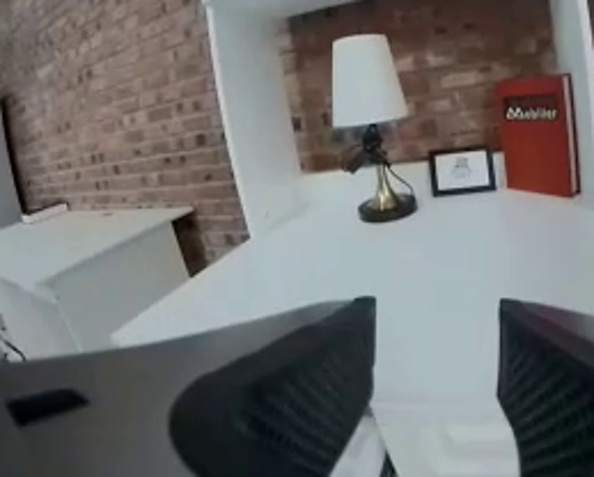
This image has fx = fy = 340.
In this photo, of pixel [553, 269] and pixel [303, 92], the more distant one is pixel [303, 92].
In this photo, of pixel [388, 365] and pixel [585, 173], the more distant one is pixel [585, 173].
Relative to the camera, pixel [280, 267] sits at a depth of sixty-five centimetres.
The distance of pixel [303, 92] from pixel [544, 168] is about sixty-eight centimetres.
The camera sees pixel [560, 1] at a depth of forty centimetres.
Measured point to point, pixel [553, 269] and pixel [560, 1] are fifty-one centimetres apart.
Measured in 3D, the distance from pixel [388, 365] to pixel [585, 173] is fifty centimetres.
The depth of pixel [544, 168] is fifty-seven centimetres.
